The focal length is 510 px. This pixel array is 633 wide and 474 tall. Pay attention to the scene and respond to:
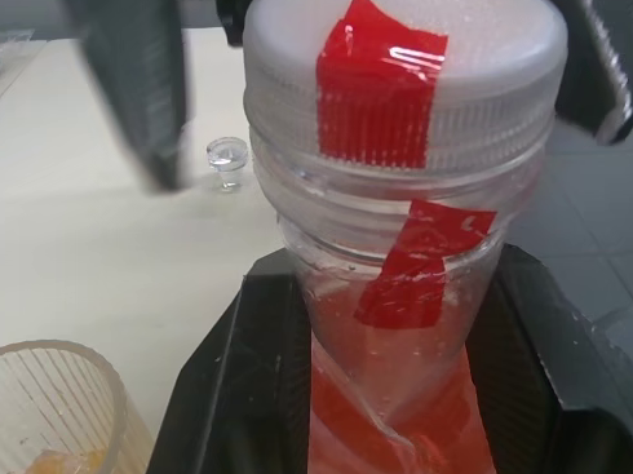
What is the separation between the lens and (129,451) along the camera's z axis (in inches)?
5.31

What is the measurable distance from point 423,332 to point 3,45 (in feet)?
2.231

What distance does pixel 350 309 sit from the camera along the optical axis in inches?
2.63

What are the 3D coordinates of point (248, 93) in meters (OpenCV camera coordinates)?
(-0.008, -0.017, 0.059)

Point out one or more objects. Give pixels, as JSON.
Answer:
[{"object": "glass", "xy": [20, 428]}]

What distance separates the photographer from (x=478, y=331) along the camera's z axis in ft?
0.241

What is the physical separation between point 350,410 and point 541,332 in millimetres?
37

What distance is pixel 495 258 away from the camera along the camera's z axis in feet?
0.212

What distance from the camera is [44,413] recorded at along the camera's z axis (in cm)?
17.3

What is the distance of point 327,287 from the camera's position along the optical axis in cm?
6.6

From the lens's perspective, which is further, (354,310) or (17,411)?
(17,411)

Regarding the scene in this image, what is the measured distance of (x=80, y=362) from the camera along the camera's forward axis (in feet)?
0.517

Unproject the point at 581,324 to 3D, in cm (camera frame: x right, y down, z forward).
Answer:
(3.3, 1.1, 6.2)

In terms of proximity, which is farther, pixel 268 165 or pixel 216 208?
pixel 216 208

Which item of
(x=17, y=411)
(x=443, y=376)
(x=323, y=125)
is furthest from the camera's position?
(x=17, y=411)

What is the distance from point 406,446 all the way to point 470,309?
0.034 meters

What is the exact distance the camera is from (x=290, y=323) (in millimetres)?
65

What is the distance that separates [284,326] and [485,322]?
2.8cm
